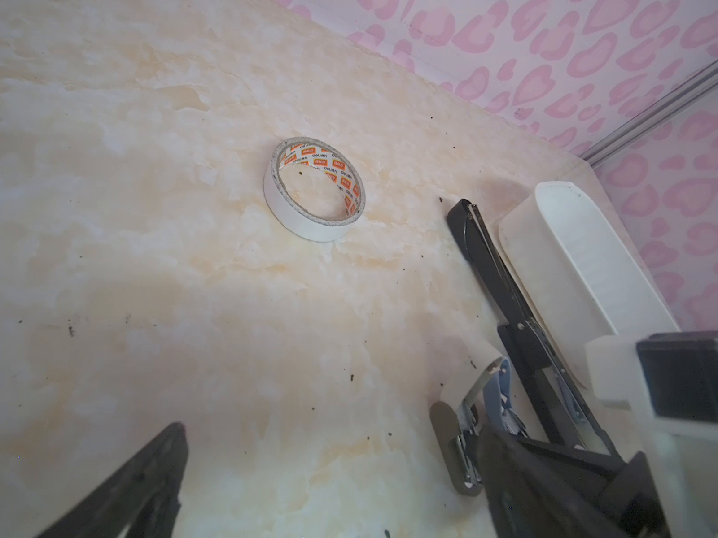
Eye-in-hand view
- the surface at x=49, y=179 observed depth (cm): 17.5
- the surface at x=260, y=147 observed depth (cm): 27.4
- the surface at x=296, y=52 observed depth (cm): 36.7
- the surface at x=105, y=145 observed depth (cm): 20.2
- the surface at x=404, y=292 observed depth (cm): 29.3
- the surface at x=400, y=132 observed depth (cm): 40.8
